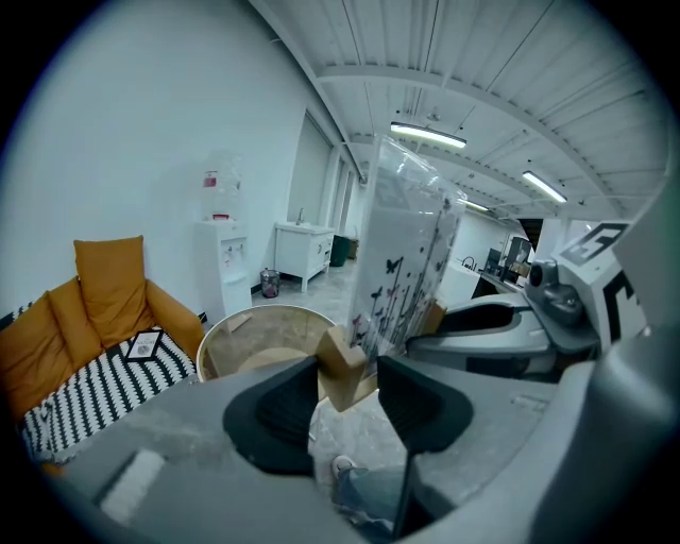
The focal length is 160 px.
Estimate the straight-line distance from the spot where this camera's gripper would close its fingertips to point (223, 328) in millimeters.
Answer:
754

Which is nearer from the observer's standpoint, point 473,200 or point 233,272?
point 233,272

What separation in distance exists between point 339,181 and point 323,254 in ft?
8.283

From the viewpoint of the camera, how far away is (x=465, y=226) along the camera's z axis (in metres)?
4.165

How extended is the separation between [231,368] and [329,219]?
3.368 m

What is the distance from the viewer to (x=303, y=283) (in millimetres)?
1871

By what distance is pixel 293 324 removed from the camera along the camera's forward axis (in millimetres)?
815

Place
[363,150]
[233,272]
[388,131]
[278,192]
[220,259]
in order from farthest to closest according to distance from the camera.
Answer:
1. [363,150]
2. [388,131]
3. [278,192]
4. [233,272]
5. [220,259]

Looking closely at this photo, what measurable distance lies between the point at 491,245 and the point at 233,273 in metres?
6.416

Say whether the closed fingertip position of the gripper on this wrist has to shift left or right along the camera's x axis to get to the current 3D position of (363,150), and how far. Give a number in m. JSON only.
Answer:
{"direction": "right", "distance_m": 0.504}

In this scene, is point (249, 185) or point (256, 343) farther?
point (249, 185)

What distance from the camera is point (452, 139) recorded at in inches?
60.40

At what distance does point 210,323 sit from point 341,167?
4042mm

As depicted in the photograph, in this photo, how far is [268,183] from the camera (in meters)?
1.428

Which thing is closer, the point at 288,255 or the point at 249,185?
the point at 249,185

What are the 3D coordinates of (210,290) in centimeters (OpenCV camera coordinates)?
(-92.0, 11.7, 93.7)

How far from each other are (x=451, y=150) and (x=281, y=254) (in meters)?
3.478

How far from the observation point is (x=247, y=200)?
1.239 meters

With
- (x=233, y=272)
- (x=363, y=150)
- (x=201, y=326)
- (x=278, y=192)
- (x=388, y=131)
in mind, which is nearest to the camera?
(x=201, y=326)

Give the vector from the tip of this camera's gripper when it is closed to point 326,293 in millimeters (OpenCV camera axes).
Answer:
(-203, 194, 1857)

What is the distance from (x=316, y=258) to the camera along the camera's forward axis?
6.577 feet

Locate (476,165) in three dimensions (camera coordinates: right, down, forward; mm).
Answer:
(2593, -2109, 2203)

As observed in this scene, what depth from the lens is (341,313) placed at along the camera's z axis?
5.297 feet

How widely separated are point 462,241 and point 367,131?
415.1 cm

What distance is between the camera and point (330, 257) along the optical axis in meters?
2.930

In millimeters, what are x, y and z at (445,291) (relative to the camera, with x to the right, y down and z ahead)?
(1756, 303, 2451)

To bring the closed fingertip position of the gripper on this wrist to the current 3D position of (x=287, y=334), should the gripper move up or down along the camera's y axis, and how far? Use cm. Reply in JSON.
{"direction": "down", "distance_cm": 27.4}
